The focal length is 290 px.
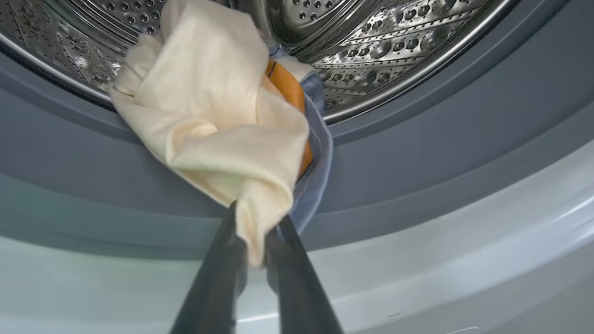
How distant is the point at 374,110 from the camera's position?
0.622 feet

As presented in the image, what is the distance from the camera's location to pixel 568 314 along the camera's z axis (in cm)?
44.3

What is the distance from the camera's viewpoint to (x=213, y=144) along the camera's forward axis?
0.105 meters

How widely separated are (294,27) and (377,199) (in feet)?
1.153

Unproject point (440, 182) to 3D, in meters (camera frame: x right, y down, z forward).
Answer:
(0.062, 0.007, 0.134)

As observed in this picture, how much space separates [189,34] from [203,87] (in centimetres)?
2.3

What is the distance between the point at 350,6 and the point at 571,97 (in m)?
0.349

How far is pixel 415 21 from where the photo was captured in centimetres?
34.3

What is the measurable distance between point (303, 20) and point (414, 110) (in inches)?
11.97

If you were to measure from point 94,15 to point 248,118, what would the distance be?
1.169 feet

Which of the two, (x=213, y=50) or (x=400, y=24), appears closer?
(x=213, y=50)

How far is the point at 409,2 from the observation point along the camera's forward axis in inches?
13.93

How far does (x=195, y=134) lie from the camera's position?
0.114m

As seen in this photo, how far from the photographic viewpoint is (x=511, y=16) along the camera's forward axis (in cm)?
16.1

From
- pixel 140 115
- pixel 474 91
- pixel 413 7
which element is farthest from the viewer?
pixel 413 7

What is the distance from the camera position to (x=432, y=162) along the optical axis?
142mm

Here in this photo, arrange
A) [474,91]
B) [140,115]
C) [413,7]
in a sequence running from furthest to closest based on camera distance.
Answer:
1. [413,7]
2. [474,91]
3. [140,115]

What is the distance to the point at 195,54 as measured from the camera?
12.0 cm

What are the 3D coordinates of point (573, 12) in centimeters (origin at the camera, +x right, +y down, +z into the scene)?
(12.5, -7.0, 13.7)

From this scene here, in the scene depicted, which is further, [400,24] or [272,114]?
[400,24]

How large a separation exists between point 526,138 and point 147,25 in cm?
41.5

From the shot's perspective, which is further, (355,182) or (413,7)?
(413,7)

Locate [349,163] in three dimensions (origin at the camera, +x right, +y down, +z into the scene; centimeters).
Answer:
(2.7, -0.2, 15.9)
